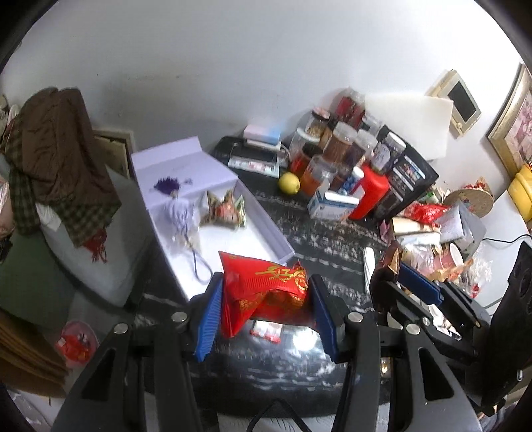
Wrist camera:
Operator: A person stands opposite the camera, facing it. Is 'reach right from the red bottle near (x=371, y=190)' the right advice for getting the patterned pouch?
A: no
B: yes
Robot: B
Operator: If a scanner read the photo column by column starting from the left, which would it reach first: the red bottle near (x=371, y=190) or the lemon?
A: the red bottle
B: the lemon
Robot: B
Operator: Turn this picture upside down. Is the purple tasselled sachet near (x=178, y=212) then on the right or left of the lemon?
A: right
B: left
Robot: A
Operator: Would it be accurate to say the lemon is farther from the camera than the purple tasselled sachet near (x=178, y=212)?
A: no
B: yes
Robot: B
